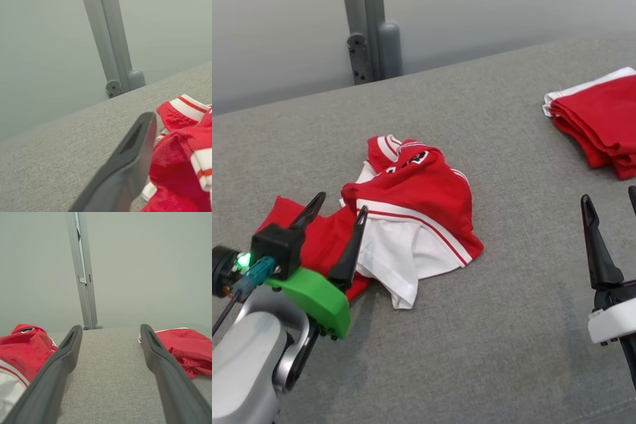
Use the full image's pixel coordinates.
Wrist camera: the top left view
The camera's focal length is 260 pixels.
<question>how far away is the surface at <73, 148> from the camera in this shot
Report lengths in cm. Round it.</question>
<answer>About 30 centimetres.</answer>
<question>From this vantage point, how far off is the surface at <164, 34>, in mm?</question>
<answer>About 665 millimetres.</answer>
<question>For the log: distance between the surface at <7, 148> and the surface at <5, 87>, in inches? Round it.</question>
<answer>About 12 inches.</answer>
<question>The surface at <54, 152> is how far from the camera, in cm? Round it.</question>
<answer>About 30 centimetres.</answer>
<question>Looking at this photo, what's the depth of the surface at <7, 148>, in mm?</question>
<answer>About 341 millimetres.</answer>
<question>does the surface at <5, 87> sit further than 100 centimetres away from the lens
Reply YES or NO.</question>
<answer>NO.</answer>
